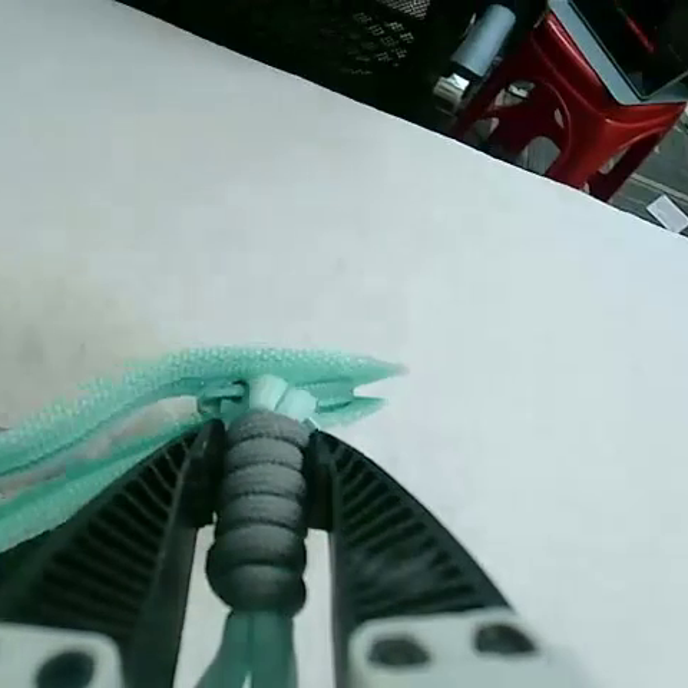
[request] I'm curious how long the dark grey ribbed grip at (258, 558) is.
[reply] 41 millimetres
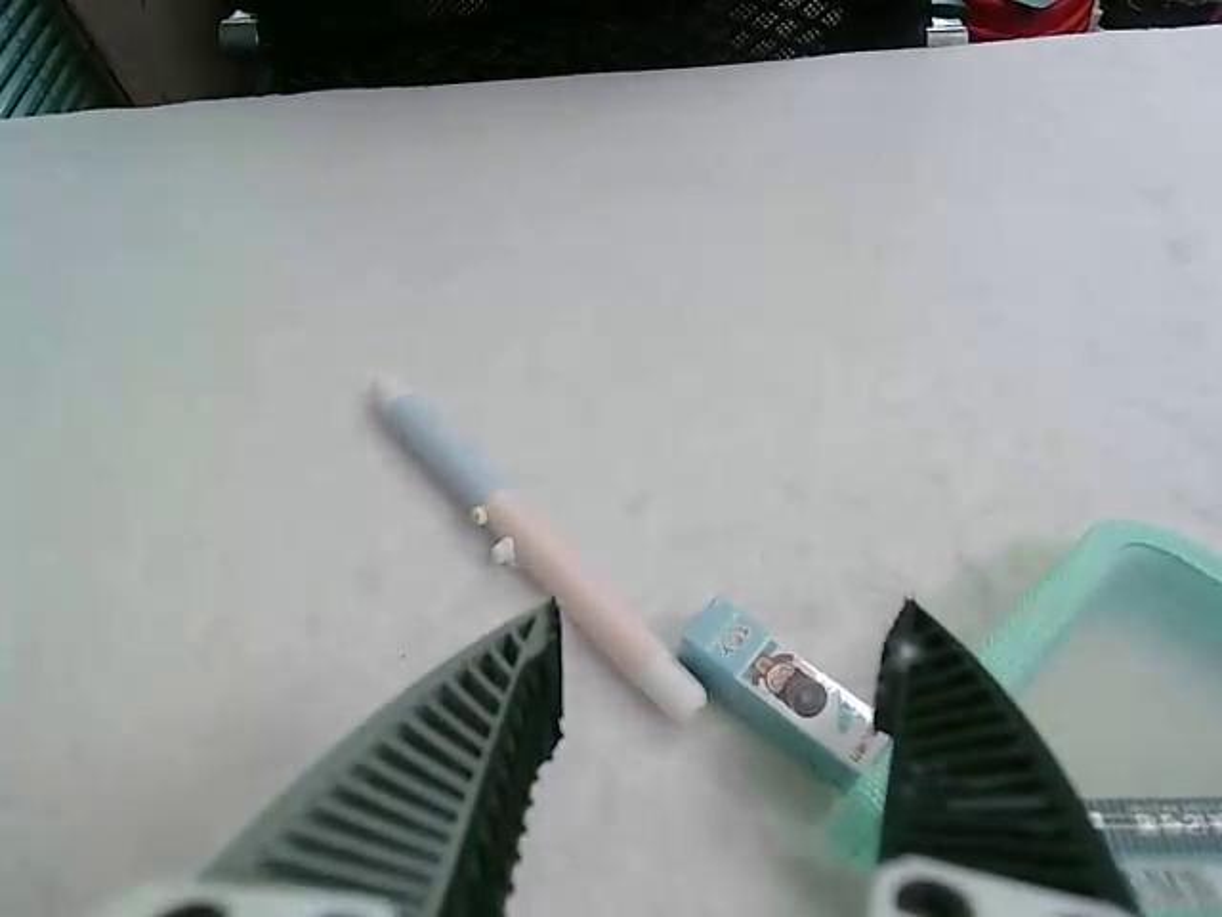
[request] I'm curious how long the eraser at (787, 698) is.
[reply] 48 millimetres
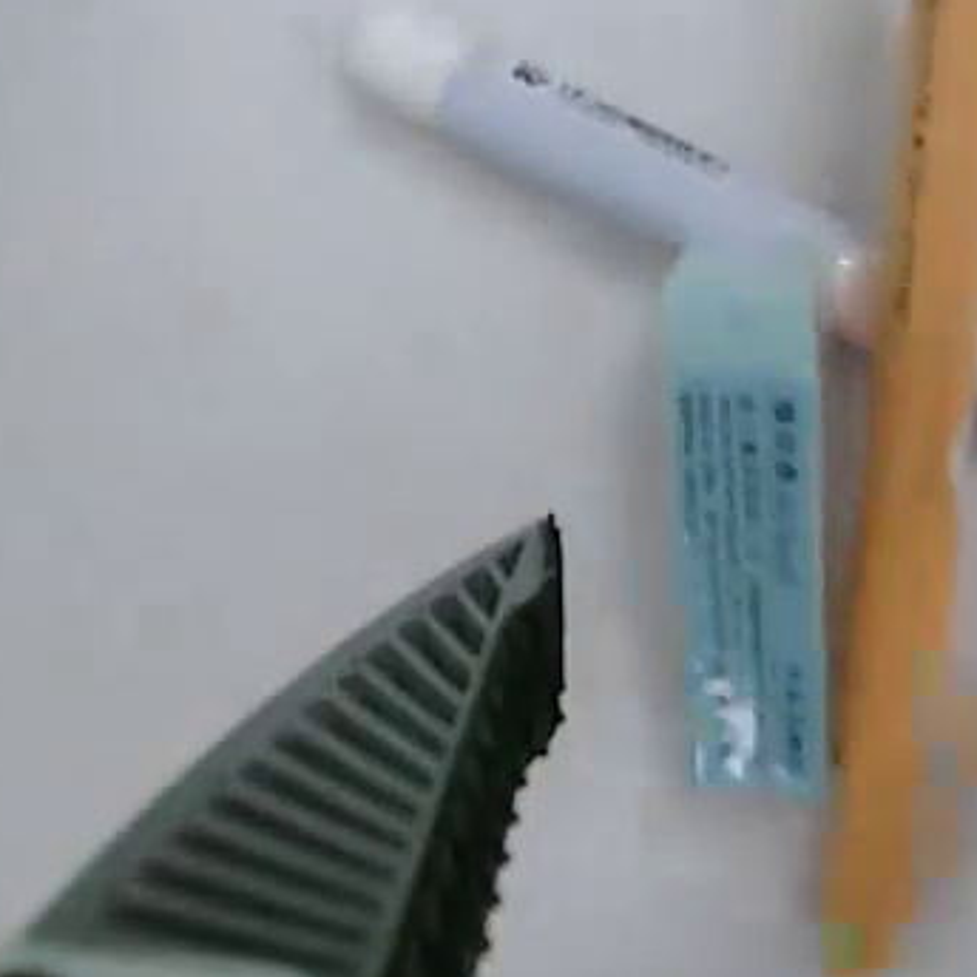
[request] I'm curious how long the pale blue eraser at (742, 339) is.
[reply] 67 millimetres
